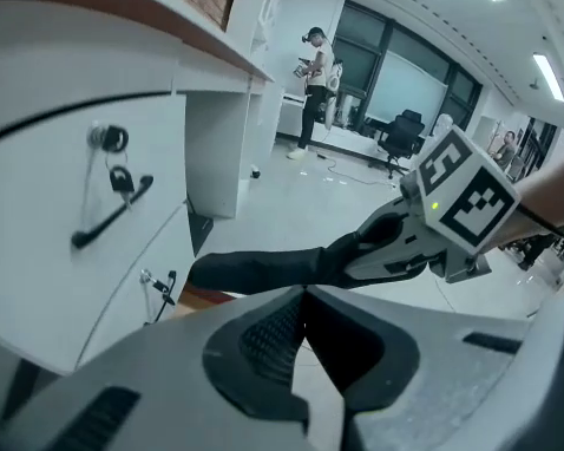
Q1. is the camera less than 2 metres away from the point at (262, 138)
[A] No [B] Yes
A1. B

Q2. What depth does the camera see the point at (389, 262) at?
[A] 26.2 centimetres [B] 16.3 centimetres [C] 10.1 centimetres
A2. B

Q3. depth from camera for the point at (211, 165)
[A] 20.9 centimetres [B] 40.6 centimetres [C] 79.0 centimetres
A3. C

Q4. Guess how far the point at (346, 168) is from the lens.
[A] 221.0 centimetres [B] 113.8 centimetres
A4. A

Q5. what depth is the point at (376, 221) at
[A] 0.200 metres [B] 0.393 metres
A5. A

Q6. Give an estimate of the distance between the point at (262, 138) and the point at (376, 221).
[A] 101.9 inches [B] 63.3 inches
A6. B

